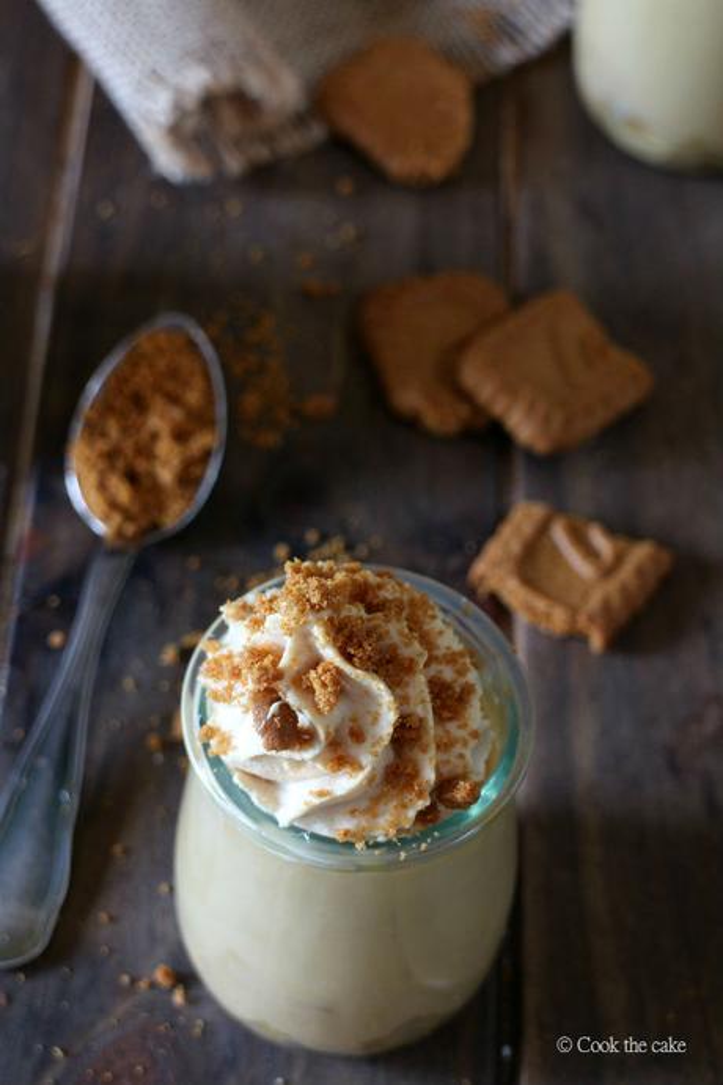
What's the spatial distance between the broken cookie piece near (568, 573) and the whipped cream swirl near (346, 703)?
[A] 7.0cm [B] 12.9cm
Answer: B
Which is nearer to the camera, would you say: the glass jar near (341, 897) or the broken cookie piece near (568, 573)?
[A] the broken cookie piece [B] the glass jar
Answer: B
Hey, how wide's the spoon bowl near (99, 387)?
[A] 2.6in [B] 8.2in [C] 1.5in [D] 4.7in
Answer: C
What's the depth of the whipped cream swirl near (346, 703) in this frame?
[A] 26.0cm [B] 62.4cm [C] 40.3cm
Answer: C
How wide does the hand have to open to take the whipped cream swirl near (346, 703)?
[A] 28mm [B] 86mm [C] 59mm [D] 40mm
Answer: C
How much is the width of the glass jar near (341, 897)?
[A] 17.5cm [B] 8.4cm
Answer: B
